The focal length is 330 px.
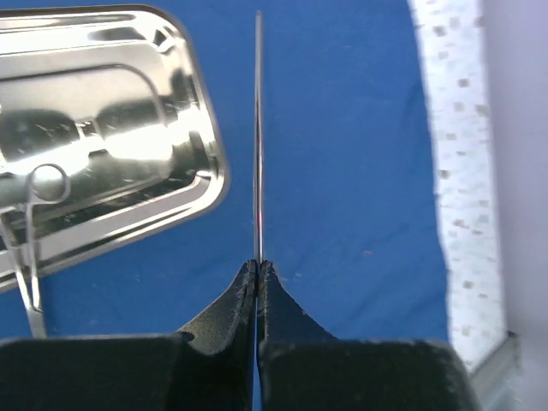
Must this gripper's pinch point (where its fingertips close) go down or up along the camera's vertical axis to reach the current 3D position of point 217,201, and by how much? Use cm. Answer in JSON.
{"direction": "up", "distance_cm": 3.0}

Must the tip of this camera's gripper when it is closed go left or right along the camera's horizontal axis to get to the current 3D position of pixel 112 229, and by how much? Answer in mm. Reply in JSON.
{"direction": "left", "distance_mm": 117}

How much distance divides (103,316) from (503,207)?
0.648m

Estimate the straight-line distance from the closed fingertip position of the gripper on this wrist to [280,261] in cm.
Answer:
18.9

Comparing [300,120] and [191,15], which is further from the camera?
[300,120]

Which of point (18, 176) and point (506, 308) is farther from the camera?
point (506, 308)

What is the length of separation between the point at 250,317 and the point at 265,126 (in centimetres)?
25.1

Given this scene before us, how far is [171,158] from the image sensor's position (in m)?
0.268

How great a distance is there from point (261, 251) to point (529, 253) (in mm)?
547

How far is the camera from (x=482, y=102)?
0.537 m

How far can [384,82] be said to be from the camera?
396 millimetres

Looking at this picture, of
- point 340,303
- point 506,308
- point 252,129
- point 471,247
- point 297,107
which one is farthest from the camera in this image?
point 506,308

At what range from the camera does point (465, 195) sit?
52.9 centimetres

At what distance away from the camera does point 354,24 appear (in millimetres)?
366

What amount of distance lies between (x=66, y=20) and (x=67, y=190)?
115mm

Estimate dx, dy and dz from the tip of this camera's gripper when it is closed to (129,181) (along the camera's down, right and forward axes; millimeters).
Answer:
(-44, -106, 104)

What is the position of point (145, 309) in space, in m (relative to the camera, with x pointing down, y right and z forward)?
(0.081, -0.108, 0.266)

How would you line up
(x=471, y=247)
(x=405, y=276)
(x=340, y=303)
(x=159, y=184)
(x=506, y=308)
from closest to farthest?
(x=159, y=184) → (x=340, y=303) → (x=405, y=276) → (x=471, y=247) → (x=506, y=308)

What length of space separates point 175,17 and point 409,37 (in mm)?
298

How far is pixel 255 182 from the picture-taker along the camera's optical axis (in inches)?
12.32

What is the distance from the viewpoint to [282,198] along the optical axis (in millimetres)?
331

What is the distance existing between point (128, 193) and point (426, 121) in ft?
1.260

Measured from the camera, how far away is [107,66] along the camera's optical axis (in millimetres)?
239

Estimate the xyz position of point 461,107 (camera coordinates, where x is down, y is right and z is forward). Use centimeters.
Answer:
(-15.4, 27.8, 50.4)

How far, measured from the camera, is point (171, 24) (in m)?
0.259

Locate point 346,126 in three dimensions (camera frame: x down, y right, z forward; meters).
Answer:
(-0.091, 0.074, 0.369)

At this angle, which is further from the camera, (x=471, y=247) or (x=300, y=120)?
(x=471, y=247)
